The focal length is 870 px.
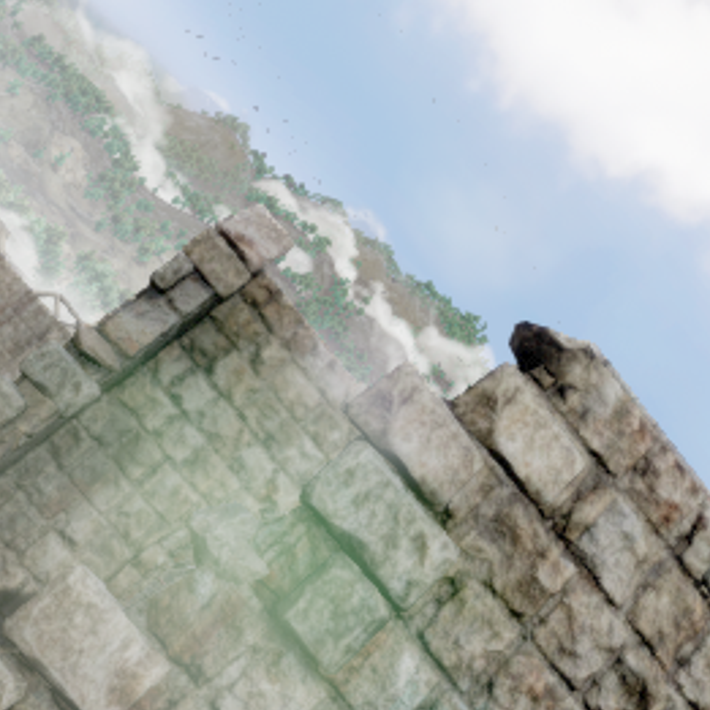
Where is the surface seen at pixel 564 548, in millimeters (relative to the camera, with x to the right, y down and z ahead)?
(1043, 948, 4263)

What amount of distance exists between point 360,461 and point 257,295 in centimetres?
583

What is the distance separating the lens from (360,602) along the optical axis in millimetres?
3933

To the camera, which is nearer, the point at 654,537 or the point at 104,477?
the point at 654,537

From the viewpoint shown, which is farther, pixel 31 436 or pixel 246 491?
pixel 246 491

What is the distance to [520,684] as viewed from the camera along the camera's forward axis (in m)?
4.17

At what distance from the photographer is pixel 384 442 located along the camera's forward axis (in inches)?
159

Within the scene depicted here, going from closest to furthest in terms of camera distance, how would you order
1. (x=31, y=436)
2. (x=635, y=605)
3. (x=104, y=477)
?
(x=635, y=605) → (x=31, y=436) → (x=104, y=477)

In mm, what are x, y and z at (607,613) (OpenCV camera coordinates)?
(1266, 1278, 4295)

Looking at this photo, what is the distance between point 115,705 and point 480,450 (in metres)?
1.91

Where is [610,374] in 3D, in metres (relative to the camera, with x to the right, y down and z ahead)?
(1.32, 0.10, 4.38)

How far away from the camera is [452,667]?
4105 millimetres

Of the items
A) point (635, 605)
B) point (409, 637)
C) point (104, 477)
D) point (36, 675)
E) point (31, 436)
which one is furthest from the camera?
point (104, 477)

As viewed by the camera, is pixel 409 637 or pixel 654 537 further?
pixel 654 537

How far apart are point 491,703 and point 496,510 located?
88 cm

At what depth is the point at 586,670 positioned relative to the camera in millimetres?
4250

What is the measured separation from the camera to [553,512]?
4262mm

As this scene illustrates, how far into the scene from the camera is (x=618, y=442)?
14.3 feet

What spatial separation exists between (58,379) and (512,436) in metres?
4.44

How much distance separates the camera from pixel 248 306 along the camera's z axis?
957 centimetres

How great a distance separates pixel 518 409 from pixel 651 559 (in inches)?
41.8

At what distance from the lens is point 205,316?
9411 millimetres

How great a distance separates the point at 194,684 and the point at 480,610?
1.32 metres
